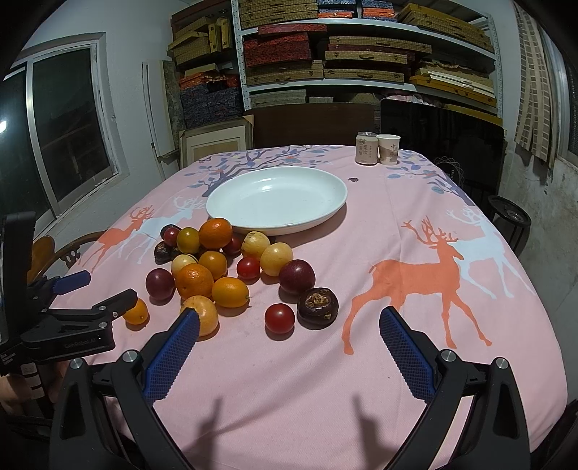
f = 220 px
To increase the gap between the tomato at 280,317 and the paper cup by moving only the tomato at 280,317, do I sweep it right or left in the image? left
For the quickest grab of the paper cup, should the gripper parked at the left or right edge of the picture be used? right
